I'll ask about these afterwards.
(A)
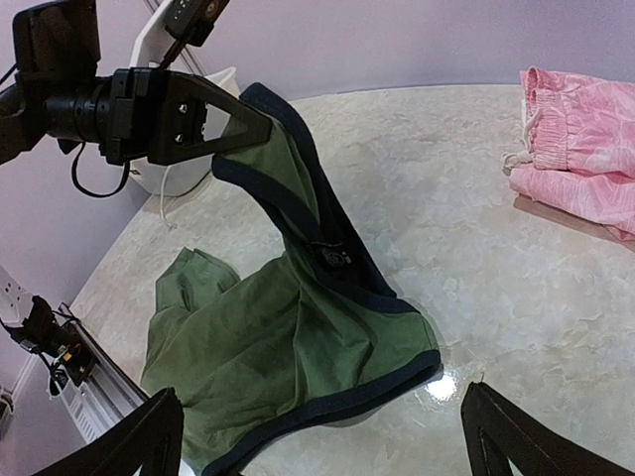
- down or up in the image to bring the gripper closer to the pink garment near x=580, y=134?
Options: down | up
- up
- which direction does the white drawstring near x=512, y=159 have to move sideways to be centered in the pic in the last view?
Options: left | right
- left
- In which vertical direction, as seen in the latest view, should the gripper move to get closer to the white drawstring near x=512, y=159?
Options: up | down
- up
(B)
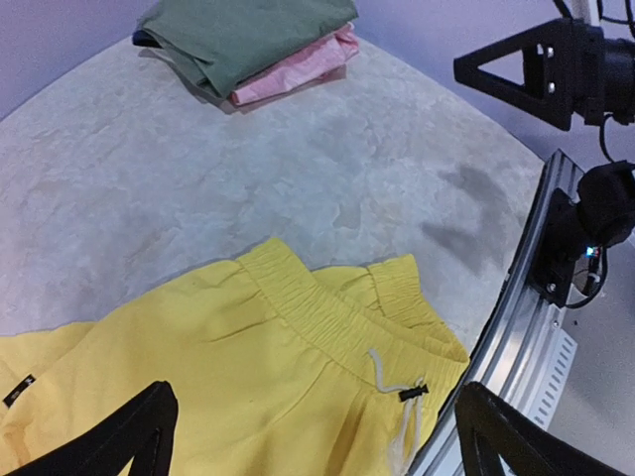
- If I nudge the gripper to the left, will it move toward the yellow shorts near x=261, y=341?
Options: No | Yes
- Yes
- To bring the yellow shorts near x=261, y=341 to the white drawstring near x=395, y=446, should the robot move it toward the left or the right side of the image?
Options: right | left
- right
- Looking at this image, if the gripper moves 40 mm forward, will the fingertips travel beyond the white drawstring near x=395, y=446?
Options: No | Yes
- No
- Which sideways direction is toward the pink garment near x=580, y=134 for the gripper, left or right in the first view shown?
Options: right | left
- right
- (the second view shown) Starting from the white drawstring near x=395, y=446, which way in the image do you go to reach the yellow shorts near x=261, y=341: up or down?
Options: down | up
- up
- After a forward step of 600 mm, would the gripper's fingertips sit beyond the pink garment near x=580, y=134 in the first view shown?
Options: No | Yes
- Yes
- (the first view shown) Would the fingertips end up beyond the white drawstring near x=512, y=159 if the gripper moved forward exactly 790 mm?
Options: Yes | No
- Yes
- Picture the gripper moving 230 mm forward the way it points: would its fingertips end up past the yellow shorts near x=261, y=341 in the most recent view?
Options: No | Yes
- Yes
